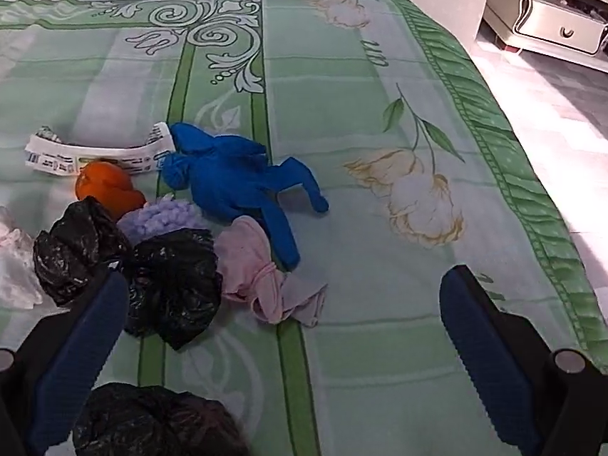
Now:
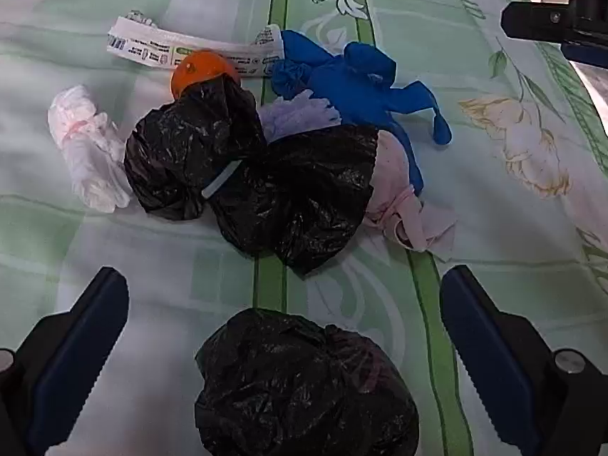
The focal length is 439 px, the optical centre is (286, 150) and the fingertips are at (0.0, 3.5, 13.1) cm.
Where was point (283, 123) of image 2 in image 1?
[150, 226]
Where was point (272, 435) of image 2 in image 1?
out of view
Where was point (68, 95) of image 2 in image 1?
out of view
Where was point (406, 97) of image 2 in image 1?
[279, 174]
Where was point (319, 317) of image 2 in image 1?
[188, 383]
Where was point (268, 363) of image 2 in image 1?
[114, 423]
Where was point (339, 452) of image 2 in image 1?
out of view
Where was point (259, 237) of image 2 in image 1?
[138, 322]
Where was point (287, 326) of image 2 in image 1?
[135, 396]
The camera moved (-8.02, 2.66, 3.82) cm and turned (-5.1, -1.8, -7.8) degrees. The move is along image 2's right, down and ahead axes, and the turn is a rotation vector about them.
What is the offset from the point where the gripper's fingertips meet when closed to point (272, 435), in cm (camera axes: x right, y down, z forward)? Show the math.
In image 1: out of view, so can't triangulate
Depth by eye: about 11.2 cm
Right of the camera: about -0.4 cm
Down from the camera: about 8.6 cm
From the fingertips = (right, down, depth) - fingertips = (-0.4, 8.6, 11.2) - (0.0, 3.5, 13.1) = (-0.4, 5.1, -1.9) cm
Between the fingers? no
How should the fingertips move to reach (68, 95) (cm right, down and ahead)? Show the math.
In image 1: out of view, so can't triangulate
Depth by eye: about 22.0 cm
Right of the camera: about -12.0 cm
Down from the camera: about -3.0 cm
From the fingertips = (right, down, depth) - fingertips = (-12.0, -3.0, 22.0) - (0.0, 3.5, 13.1) = (-12.0, -6.5, 8.9) cm
Between the fingers? no
